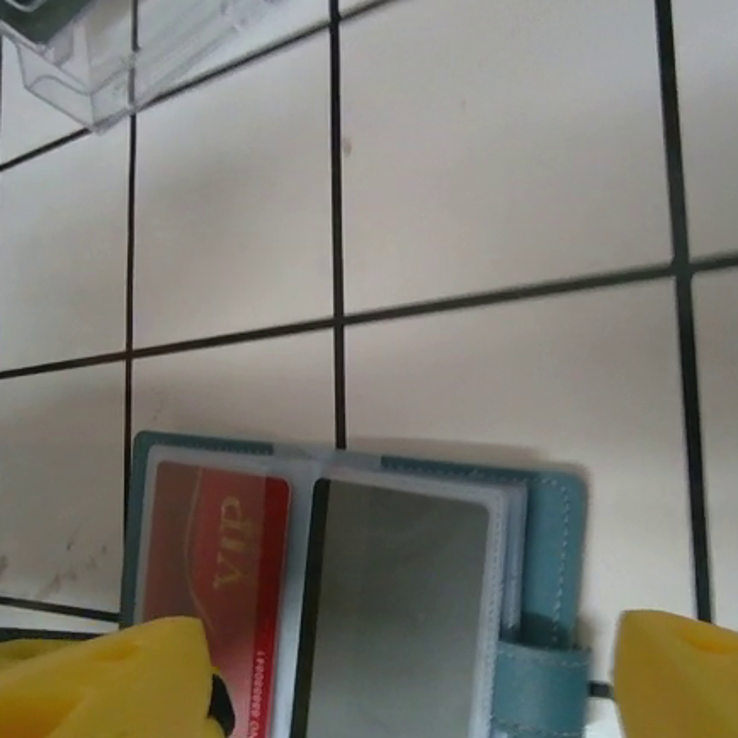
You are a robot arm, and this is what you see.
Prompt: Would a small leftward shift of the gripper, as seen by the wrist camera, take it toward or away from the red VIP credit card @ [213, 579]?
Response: toward

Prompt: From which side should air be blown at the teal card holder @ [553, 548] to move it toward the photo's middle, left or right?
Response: right

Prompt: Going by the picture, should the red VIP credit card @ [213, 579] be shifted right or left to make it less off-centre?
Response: right

